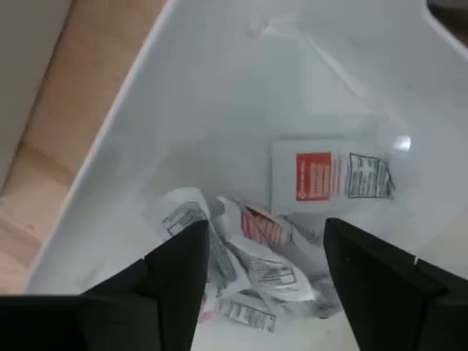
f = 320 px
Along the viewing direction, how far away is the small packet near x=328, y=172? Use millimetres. 137 mm
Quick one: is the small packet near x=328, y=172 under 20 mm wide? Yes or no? no
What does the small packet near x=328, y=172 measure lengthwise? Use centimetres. 5.2 cm
